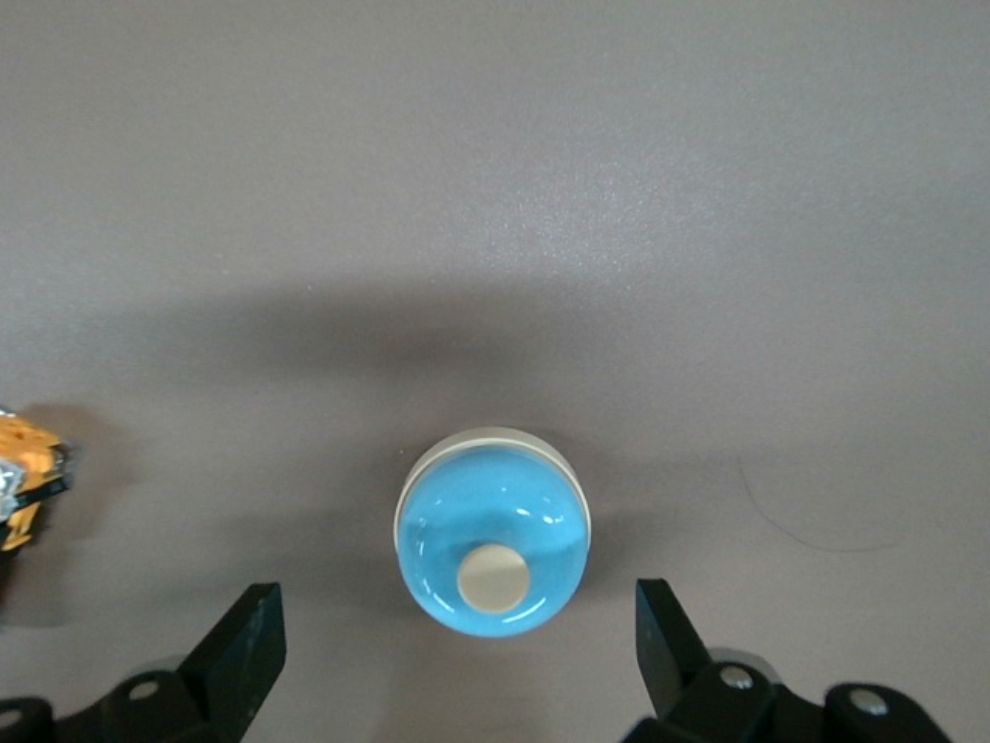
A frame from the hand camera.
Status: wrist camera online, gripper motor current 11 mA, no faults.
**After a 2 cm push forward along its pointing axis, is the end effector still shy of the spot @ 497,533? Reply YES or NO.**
NO

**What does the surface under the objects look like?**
It is a plain, smooth grey surface.

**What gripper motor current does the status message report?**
The reported gripper motor current is 11 mA.

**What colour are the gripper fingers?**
The gripper fingers are black.

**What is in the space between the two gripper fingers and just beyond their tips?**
A round, shiny blue object with a pale rim is there.

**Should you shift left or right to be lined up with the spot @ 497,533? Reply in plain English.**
The spot @ 497,533 lies to the gripper's right.

